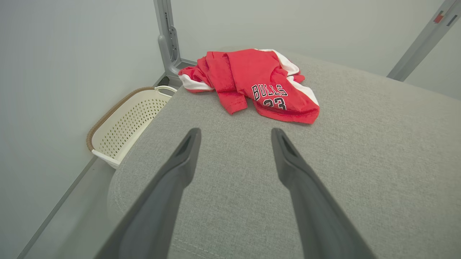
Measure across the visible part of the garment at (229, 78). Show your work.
True size ≈ 25.3 cm
Opposite edges: (179, 72), (311, 89)
Size in the image = √((311 − 179)² + (89 − 72)²) = 133 px
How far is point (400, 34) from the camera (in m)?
0.588
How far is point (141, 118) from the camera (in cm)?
67.1
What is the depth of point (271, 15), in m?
0.680
